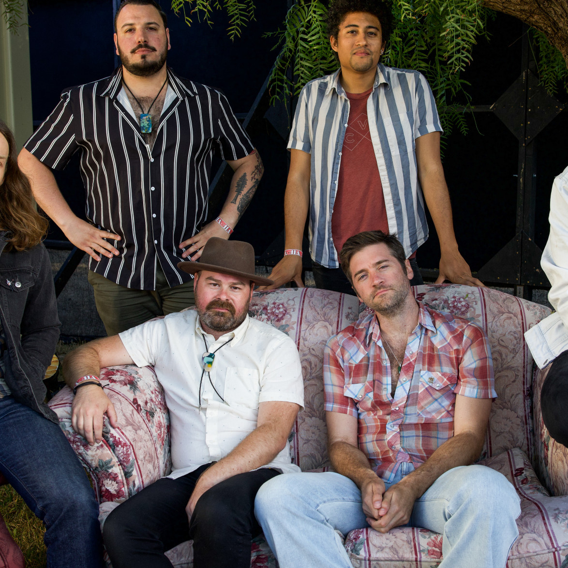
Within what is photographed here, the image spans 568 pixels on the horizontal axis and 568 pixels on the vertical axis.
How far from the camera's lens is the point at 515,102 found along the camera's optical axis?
3856 millimetres

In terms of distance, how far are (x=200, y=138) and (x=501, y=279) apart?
195 cm

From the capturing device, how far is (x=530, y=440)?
2.51m

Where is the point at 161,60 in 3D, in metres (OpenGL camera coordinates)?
(-0.52, 0.95, -3.08)

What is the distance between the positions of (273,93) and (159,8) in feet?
4.76

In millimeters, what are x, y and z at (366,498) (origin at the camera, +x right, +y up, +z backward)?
(237, -614, -2058)

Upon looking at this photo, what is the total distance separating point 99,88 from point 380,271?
1550 millimetres

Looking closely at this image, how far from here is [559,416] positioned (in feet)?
6.39

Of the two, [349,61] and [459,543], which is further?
[349,61]

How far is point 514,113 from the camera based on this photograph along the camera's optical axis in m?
3.86

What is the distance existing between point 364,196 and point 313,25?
0.83m

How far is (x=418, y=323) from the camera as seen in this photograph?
244 centimetres

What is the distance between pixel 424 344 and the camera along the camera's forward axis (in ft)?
7.82

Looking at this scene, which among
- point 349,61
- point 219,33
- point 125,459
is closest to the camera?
point 125,459

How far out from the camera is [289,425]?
236 centimetres

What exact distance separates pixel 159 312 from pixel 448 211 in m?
1.32

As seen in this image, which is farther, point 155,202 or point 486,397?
point 155,202

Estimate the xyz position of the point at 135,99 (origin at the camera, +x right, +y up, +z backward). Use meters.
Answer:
(-0.64, 0.79, -3.12)

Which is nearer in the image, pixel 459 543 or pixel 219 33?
pixel 459 543

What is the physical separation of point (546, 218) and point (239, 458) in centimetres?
279

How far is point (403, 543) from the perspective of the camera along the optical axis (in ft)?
6.41

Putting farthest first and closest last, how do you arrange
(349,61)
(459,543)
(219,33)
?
(219,33)
(349,61)
(459,543)

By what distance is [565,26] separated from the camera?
2.58 m
